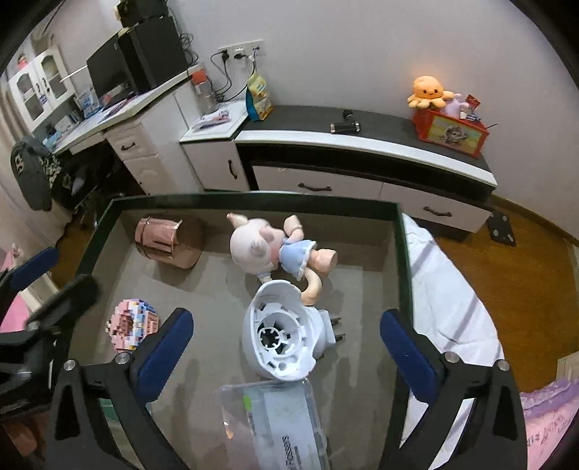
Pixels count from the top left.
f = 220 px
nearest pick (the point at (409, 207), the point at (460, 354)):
point at (460, 354)
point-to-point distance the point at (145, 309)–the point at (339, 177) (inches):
35.1
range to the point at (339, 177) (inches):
35.4
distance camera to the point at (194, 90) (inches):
34.6
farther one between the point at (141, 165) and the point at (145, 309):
point at (141, 165)
